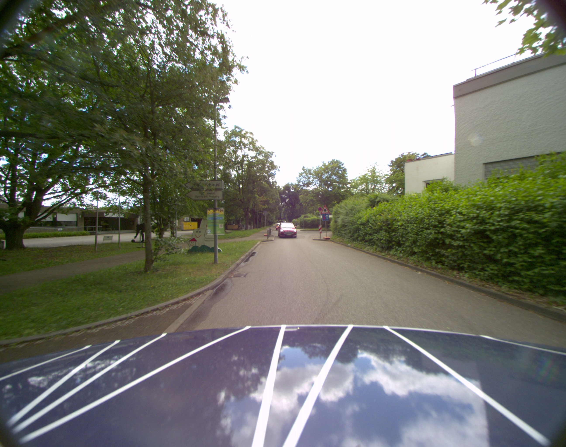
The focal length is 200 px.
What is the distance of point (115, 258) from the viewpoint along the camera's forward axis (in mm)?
11270

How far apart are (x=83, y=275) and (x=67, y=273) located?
931 millimetres

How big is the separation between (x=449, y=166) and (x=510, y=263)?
1137cm

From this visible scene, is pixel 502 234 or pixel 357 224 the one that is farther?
pixel 357 224

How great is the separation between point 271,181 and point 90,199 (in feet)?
79.2

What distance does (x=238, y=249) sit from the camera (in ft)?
38.7

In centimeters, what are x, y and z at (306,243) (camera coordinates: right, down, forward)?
(179, 139, 1576)

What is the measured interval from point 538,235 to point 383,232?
530cm

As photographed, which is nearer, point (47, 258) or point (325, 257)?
point (325, 257)

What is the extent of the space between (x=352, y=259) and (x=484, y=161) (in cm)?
803

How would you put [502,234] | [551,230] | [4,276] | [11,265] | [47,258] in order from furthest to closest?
1. [47,258]
2. [11,265]
3. [4,276]
4. [502,234]
5. [551,230]

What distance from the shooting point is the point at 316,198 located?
33731 millimetres

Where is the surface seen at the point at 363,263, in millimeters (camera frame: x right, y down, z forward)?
(3090, 1476, 7747)

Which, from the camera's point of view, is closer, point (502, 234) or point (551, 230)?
point (551, 230)

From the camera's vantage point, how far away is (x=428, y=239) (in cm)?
607

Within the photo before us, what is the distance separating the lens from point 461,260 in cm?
493

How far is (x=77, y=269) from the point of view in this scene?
26.8 ft

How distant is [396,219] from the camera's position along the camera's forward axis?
824 centimetres

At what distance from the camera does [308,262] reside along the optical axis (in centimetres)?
831

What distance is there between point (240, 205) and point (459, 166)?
3057 cm

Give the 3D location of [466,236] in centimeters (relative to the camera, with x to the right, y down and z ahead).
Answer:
(428, 24, 468)

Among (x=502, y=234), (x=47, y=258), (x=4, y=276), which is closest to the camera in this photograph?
(x=502, y=234)

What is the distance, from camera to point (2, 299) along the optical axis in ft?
15.2
